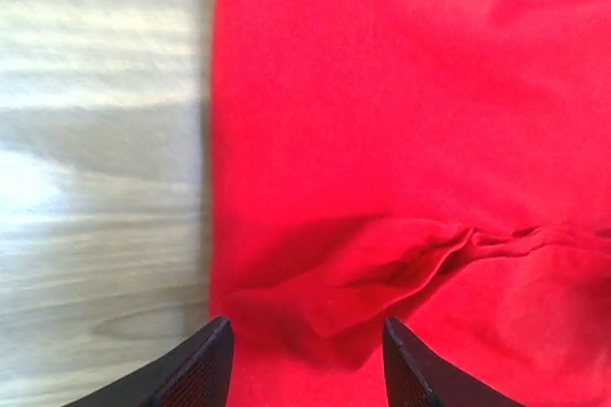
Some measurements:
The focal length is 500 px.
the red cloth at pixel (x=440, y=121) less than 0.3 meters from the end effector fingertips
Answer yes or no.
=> Yes
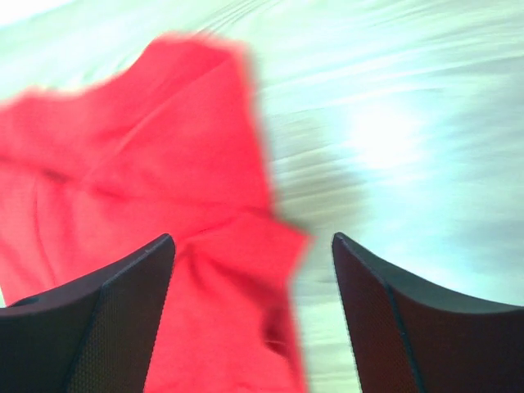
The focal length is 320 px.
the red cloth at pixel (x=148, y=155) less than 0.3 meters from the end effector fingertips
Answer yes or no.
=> Yes
